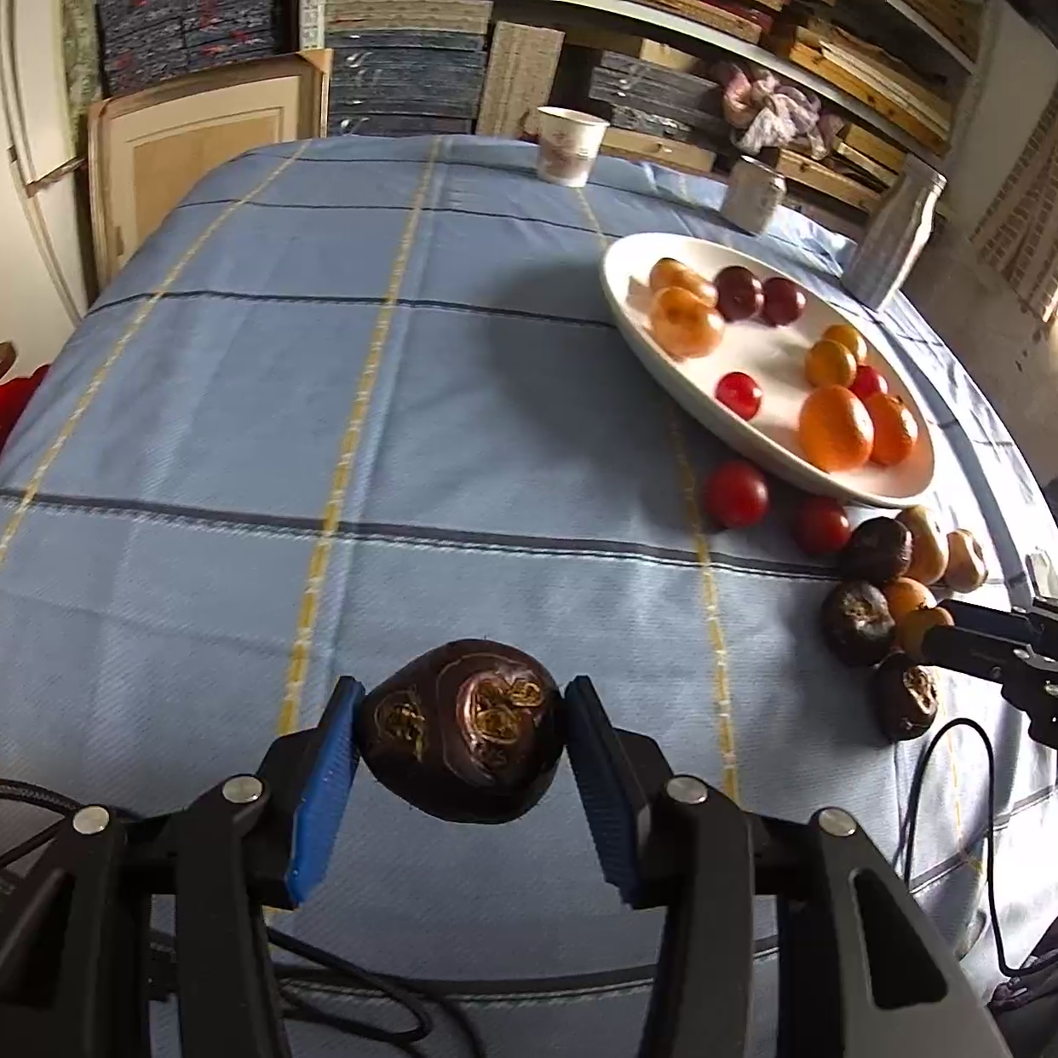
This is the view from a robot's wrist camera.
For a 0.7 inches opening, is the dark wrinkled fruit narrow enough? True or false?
false
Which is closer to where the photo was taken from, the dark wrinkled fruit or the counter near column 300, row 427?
the dark wrinkled fruit
